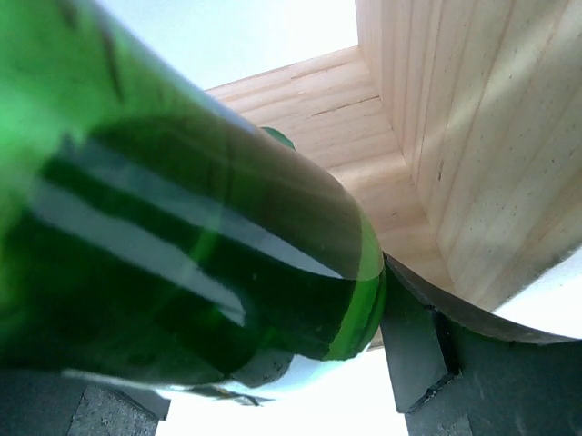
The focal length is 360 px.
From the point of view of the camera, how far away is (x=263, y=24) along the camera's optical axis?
29.1 cm

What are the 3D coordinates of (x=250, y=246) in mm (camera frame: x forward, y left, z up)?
(71, 9, -6)

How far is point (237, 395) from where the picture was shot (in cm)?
8.5

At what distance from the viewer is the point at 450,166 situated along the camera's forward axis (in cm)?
13.4

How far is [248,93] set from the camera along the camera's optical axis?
10.31 inches

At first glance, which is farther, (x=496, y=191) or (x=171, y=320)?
(x=496, y=191)

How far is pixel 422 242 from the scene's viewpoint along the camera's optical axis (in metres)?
0.180

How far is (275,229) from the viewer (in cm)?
7.6

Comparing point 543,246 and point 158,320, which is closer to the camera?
point 158,320

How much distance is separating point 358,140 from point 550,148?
0.470ft

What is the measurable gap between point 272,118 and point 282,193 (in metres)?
0.168

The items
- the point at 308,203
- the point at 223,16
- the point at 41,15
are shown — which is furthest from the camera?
the point at 223,16

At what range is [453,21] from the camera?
0.334 ft

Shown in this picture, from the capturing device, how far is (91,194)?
51 millimetres

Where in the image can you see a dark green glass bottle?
(183, 246)

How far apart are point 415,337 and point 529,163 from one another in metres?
0.049

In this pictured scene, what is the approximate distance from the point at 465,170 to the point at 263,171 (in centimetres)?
7.9

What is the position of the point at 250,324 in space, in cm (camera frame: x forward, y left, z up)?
(7.4, 1.0, -2.3)
